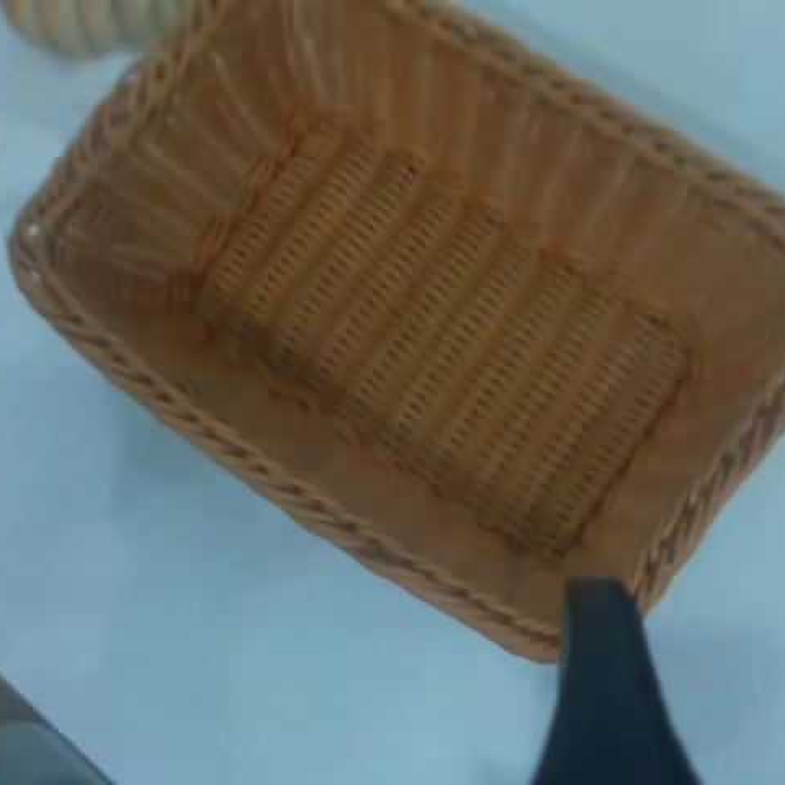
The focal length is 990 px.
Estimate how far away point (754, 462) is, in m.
0.355
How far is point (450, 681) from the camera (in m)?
0.437
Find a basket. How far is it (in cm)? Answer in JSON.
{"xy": [278, 491], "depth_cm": 37.6}
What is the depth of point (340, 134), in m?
0.490
